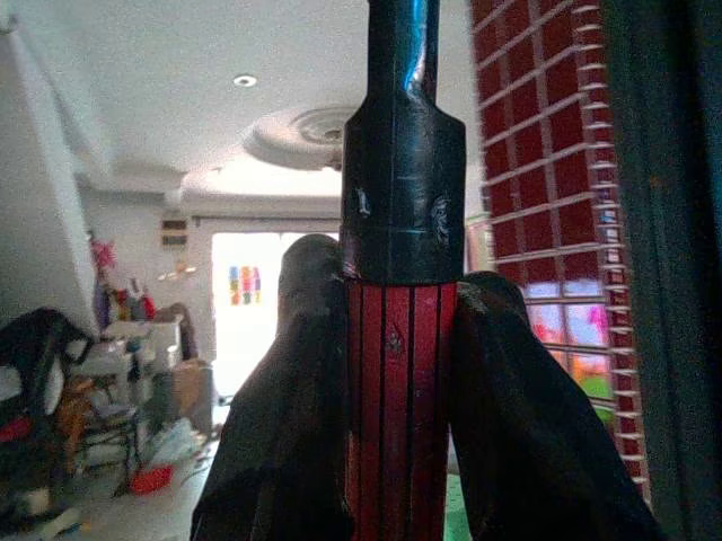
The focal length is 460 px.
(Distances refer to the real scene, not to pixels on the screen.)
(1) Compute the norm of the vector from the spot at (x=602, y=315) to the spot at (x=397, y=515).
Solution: Approximately 419 millimeters.
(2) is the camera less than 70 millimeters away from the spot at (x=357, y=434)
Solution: Nope.
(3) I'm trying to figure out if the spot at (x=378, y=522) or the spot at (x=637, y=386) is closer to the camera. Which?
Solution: The spot at (x=378, y=522) is nearer.
